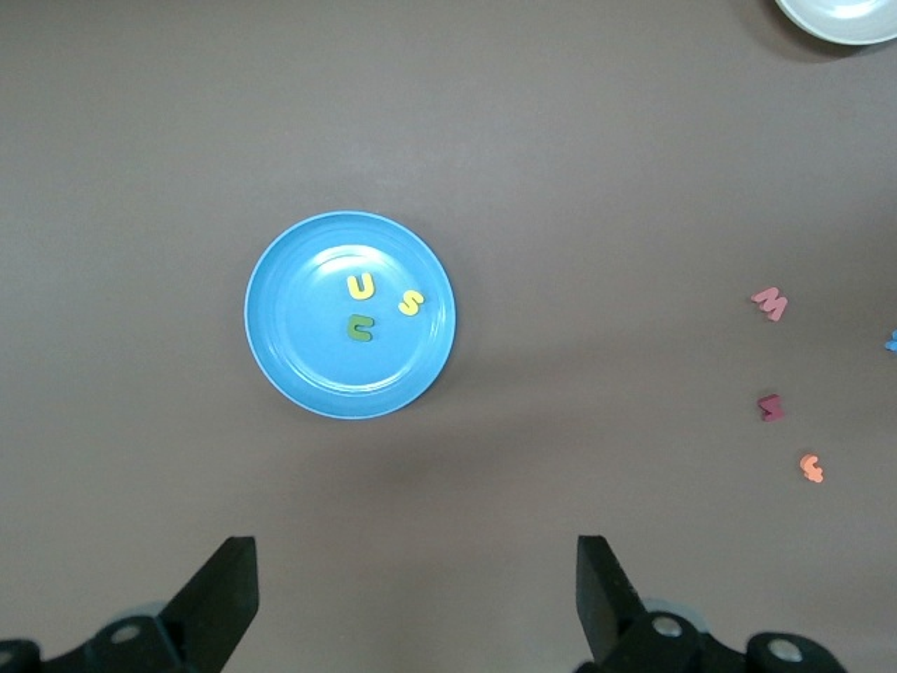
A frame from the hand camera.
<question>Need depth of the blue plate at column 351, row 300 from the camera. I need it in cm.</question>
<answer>52.6 cm</answer>
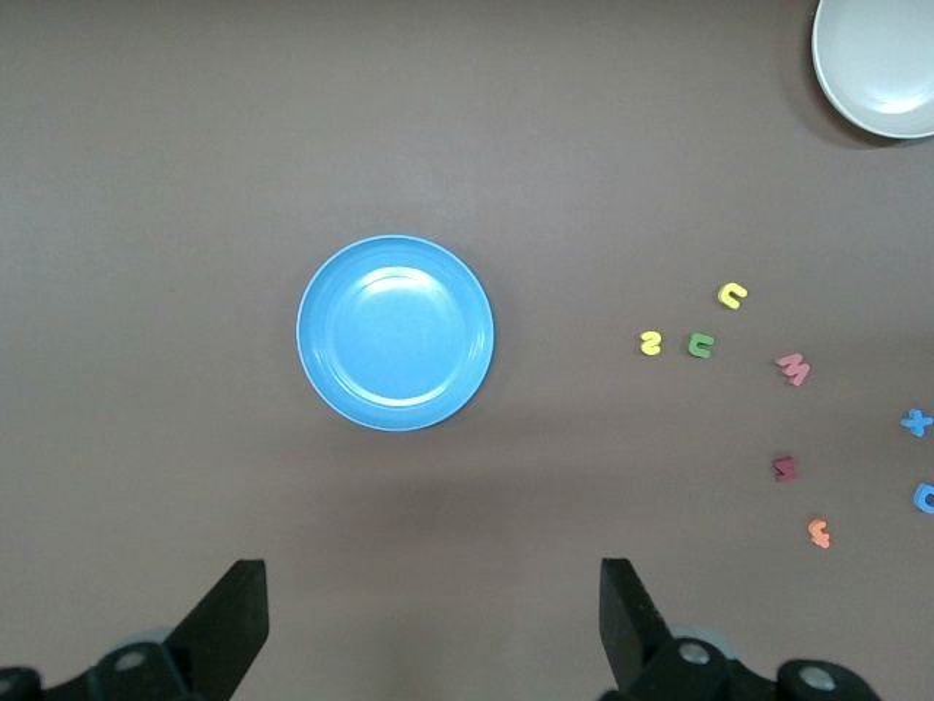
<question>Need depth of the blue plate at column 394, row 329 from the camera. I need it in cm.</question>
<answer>58.3 cm</answer>
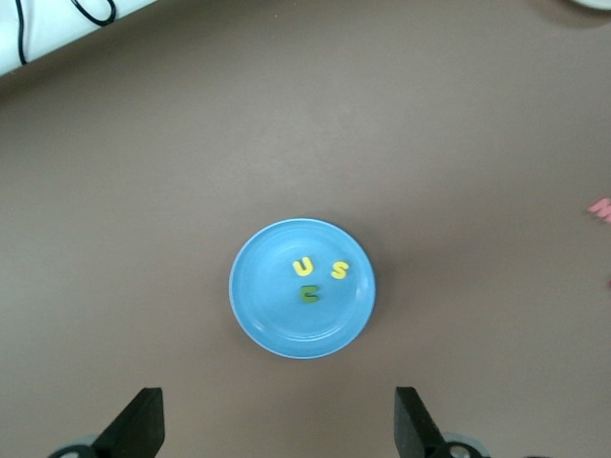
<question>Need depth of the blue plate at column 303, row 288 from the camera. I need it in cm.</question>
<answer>54.8 cm</answer>
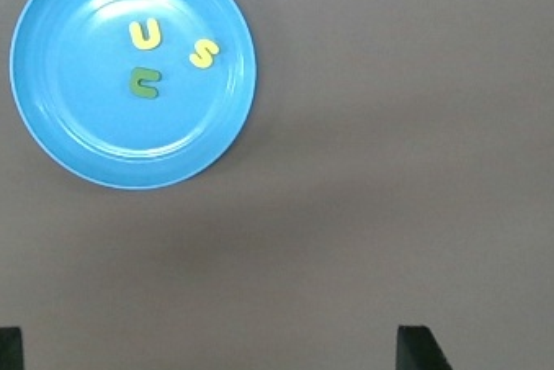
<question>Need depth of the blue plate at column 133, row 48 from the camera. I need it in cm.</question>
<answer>52.5 cm</answer>
